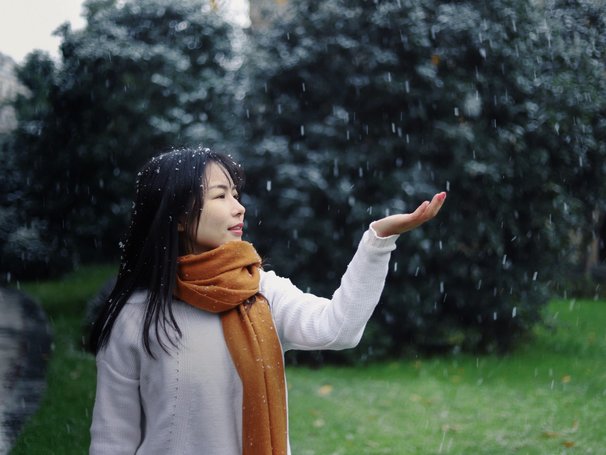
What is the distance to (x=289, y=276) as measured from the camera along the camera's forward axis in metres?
6.77

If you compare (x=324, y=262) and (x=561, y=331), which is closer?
(x=324, y=262)

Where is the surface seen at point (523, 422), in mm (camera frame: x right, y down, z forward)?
(1783, 1579, 4764)

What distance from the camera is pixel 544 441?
14.2 feet

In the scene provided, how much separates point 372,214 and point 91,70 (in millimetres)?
5570

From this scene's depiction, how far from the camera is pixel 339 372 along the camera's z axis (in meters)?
6.56

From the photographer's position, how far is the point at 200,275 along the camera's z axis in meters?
1.72

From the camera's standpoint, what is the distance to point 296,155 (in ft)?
22.1

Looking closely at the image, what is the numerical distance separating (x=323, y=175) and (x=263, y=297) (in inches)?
188

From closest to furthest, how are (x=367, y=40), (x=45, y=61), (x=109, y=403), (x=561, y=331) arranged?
(x=109, y=403), (x=367, y=40), (x=561, y=331), (x=45, y=61)

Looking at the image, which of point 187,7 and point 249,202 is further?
point 187,7

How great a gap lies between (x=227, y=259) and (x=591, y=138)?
6060 millimetres

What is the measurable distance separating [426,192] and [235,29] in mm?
6943

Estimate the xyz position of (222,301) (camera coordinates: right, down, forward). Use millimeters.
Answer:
(-228, 210, 1674)

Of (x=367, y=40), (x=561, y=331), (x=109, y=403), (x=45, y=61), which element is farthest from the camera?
(x=45, y=61)

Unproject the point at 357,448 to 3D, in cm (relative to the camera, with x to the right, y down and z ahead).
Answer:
(40, 162, 433)

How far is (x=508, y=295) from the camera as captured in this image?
275 inches

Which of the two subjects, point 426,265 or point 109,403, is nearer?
point 109,403

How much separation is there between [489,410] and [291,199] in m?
2.85

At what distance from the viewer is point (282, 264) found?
262 inches

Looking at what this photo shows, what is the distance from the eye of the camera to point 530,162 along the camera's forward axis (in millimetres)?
6621

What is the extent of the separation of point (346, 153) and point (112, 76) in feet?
15.1

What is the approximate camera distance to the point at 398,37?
6539mm
